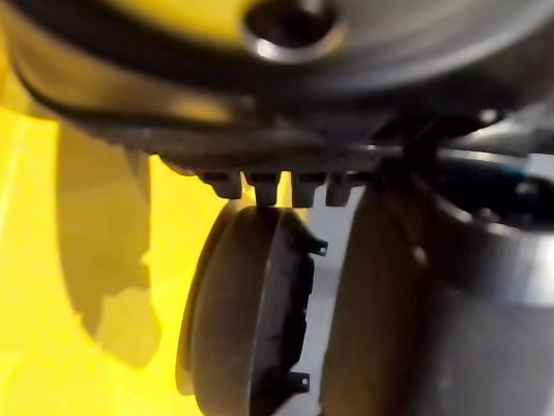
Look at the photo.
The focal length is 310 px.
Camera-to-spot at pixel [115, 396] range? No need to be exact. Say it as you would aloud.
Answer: five inches
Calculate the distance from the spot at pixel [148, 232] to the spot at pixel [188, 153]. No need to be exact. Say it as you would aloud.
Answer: three inches
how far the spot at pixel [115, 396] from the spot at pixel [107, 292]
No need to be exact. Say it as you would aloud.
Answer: two inches
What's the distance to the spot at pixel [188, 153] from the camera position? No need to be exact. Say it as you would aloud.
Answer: three inches
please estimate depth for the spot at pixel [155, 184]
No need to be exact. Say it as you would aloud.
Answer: five inches
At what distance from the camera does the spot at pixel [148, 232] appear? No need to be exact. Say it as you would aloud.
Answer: five inches
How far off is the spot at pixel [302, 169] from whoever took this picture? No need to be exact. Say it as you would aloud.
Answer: three inches
